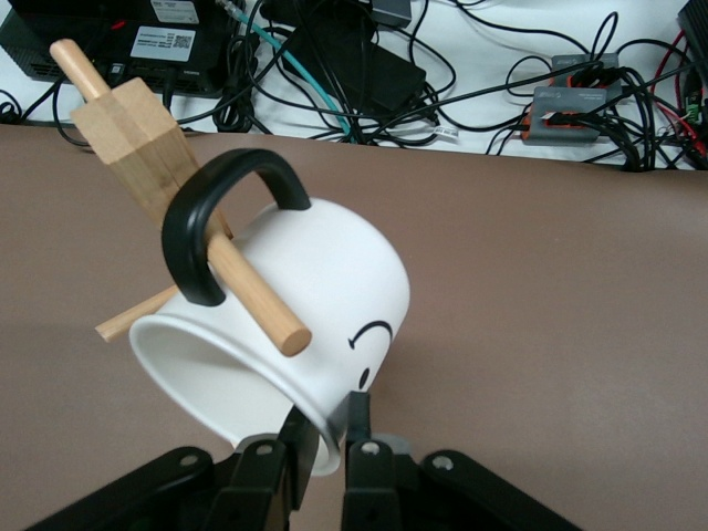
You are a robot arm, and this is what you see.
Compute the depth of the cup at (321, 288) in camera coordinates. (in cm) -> 15.1 centimeters
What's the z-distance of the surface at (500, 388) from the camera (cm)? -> 44.3 centimeters
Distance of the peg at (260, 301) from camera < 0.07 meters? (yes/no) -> no
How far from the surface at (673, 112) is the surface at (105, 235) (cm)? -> 74.3 centimeters
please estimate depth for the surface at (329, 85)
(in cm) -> 54.4 centimeters
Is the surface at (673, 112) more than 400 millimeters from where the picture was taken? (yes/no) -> yes
